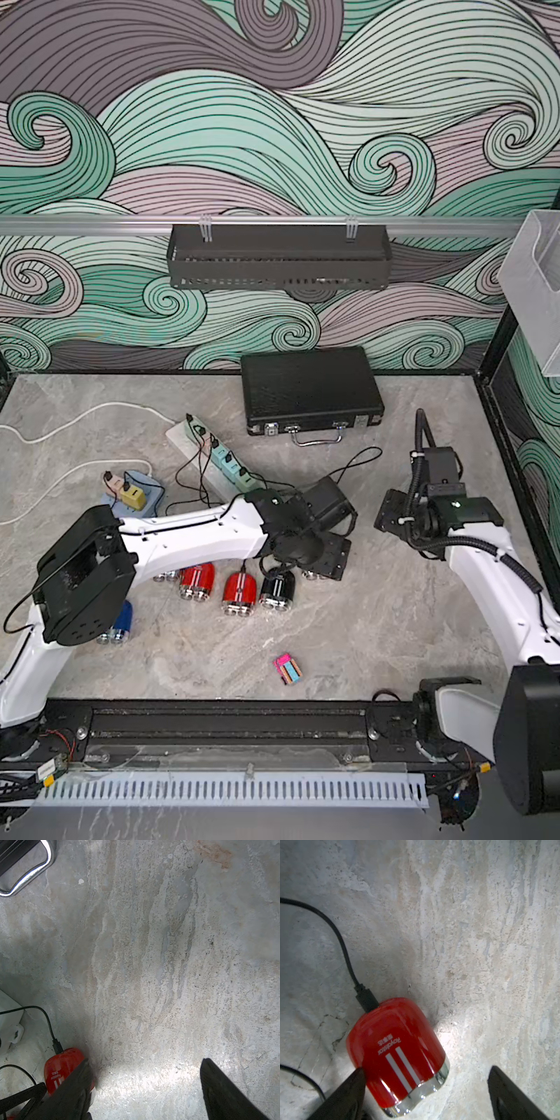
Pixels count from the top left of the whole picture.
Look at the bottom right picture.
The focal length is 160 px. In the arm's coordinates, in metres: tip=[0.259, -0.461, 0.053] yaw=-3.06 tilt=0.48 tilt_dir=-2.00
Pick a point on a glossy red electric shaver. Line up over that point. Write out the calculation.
Glossy red electric shaver: at (397, 1053)
Spot straight below the gripper: (426, 1069)
Offset right in the picture ~ -0.018 m
Offset up in the picture ~ 0.011 m
Picture right, in the arm's axes = (cos(yaw), sin(yaw)) = (cos(-3.06), sin(-3.06)) = (-0.997, -0.082)
Picture up, in the arm's axes = (-sin(yaw), cos(yaw)) = (0.082, -0.997)
Move = offset right * picture right + offset up * picture up = -0.018 * (-0.997, -0.082) + 0.011 * (0.082, -0.997) = (0.019, -0.009) m
Goal = tip + move = (0.259, -0.461) + (0.019, -0.009) = (0.278, -0.470) m
Length of the move = sqrt(0.019**2 + (-0.009)**2) = 0.021 m
Lined up before the move (within 0.02 m)? 0.021 >= 0.02, so no
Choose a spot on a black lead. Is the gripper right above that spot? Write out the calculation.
Black lead: at (342, 942)
Spot straight below the gripper: (426, 1069)
Offset right in the picture ~ -0.055 m
Offset up in the picture ~ 0.079 m
Picture right, in the arm's axes = (cos(yaw), sin(yaw)) = (cos(-3.06), sin(-3.06)) = (-0.997, -0.082)
Picture up, in the arm's axes = (-sin(yaw), cos(yaw)) = (0.082, -0.997)
Move = offset right * picture right + offset up * picture up = -0.055 * (-0.997, -0.082) + 0.079 * (0.082, -0.997) = (0.061, -0.074) m
Goal = tip + move = (0.259, -0.461) + (0.061, -0.074) = (0.320, -0.535) m
Length of the move = sqrt(0.061**2 + (-0.074)**2) = 0.096 m
Lined up (within 0.02 m)? 0.096 >= 0.02, so no
